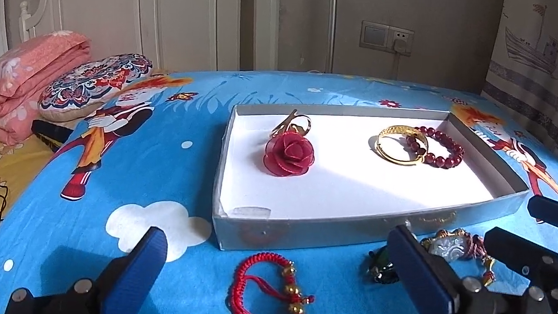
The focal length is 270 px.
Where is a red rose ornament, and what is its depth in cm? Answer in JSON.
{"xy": [289, 153], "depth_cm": 23.2}
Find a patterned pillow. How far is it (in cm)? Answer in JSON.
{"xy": [81, 90], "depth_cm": 51.7}
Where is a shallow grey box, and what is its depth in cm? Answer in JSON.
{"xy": [236, 232], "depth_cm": 15.8}
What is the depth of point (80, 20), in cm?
83.5
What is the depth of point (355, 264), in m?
0.16
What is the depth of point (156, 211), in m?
0.20
